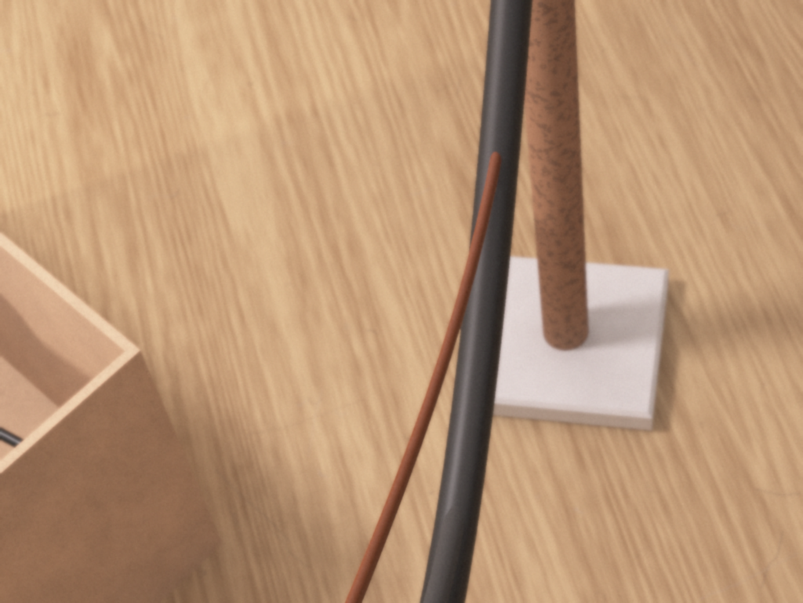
Tell me how far into the scene pixel (58, 542) sits, measured from the camera. Answer in cm. A rough figure will do. Answer in JSON. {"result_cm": 75}
What distance is pixel (528, 303) from the camera at in cm? A rough figure will do. Answer in JSON. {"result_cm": 89}
From where this photo was taken, how far away is pixel (535, 315) in cm? A rough figure will do. Answer in JSON. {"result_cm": 89}
camera to pixel (235, 473) distance pls
Answer in cm. A rough figure will do. Answer in JSON. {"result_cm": 87}
Could you work out the distance between pixel (528, 303) and pixel (522, 380) in cm? A rough figure will do. Answer in JSON. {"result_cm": 4}
Estimate the distance from the camera to pixel (522, 380). Answer in cm. A rough figure will do. Answer in JSON. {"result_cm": 87}
If I'm looking through this camera, how far away is pixel (723, 264) in cm? A rough figure will do. Answer in JSON. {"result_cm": 91}
